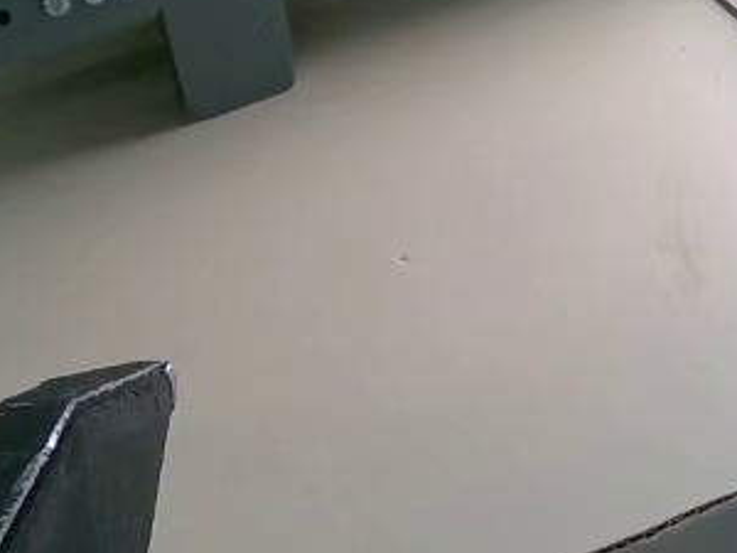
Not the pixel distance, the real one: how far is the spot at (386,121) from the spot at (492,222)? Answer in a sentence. A string stretched from the spot at (386,121) to the spot at (492,222) would measure 2.3 inches.
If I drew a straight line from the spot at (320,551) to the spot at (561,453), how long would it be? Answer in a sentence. A straight line from the spot at (320,551) to the spot at (561,453) would be 2.3 inches long.
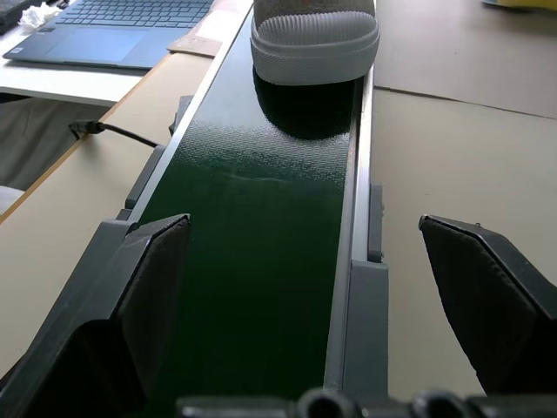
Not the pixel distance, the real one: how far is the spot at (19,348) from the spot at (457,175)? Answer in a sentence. A string stretched from the spot at (19,348) to the spot at (457,175) would measure 10.5 inches.
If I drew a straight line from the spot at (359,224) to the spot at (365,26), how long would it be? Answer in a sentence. A straight line from the spot at (359,224) to the spot at (365,26) would be 4.3 inches long.
